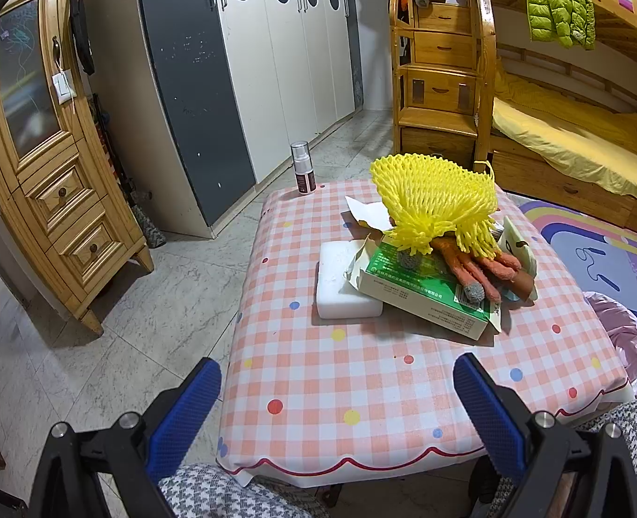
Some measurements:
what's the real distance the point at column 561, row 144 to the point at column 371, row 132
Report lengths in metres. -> 1.381 m
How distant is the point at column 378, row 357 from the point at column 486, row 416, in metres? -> 0.195 m
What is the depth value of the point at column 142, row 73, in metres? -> 0.720 m
